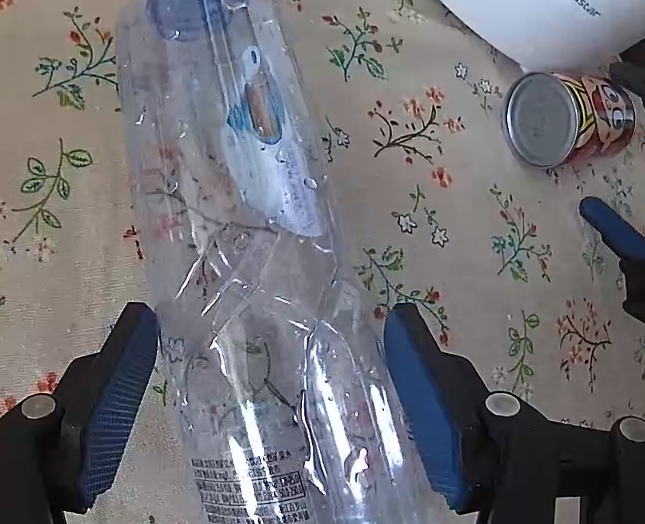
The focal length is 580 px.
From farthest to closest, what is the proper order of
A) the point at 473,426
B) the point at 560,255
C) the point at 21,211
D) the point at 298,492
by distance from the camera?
1. the point at 560,255
2. the point at 21,211
3. the point at 298,492
4. the point at 473,426

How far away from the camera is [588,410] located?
0.230 m

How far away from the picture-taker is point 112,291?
0.149 meters

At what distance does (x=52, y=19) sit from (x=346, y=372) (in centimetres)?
17.4

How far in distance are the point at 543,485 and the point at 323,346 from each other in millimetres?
54

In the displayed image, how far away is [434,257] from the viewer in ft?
0.671

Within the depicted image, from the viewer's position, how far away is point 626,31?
0.207m

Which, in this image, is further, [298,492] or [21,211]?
[21,211]

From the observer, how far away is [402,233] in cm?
19.9

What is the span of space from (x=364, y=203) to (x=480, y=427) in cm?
13.4

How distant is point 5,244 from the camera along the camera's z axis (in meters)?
0.135

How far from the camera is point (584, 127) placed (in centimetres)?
20.7

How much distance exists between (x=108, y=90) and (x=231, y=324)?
0.118m

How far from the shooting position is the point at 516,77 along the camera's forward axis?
25.9 centimetres

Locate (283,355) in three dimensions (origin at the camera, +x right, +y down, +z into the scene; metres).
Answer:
(-0.008, 0.019, 0.096)

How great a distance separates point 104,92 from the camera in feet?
0.522

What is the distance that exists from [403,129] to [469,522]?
18.3cm

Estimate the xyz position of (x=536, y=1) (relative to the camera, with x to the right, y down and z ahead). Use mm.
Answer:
(114, -127, 201)

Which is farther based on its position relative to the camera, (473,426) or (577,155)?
(577,155)

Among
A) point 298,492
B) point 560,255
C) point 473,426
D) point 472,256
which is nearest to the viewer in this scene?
point 473,426

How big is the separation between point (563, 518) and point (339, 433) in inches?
7.93

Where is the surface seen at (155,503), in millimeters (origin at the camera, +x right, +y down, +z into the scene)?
(-53, 84, 140)

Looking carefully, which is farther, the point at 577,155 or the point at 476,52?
the point at 476,52
